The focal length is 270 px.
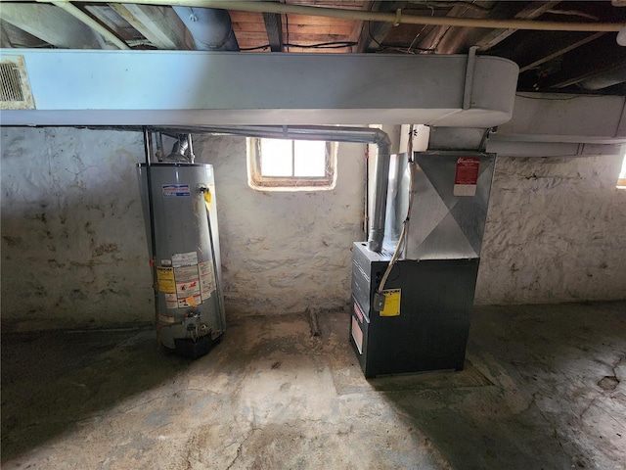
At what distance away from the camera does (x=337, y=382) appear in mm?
1810

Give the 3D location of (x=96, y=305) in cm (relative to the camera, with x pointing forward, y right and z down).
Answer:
(238, -188, 62)

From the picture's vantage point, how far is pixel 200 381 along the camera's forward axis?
182 cm

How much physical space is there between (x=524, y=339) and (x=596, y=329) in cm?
77

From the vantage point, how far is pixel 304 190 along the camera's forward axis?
240 cm

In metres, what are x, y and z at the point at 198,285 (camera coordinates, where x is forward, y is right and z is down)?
(1.96, -0.82, 0.36)

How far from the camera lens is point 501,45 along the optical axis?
1.45 m

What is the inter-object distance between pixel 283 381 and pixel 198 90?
5.65 ft

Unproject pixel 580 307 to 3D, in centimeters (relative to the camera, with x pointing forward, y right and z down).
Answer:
(283, 277, 75)

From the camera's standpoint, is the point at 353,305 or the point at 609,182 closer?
the point at 353,305

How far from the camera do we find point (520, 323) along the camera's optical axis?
8.33 feet

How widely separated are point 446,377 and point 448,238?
0.97 metres

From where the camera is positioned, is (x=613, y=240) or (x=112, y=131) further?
(x=613, y=240)

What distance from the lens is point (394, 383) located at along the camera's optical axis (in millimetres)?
1808

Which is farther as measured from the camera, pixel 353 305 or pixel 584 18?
pixel 353 305

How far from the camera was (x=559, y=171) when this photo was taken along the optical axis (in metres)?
2.64

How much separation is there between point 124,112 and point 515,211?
3.16 m

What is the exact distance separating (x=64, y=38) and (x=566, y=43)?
2122 mm

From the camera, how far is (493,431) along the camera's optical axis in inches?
58.5

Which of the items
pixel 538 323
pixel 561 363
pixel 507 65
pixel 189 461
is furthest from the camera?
pixel 538 323

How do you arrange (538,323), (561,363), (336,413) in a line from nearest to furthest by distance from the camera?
(336,413), (561,363), (538,323)

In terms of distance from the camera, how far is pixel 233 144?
89.0 inches

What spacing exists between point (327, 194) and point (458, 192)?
3.60 feet
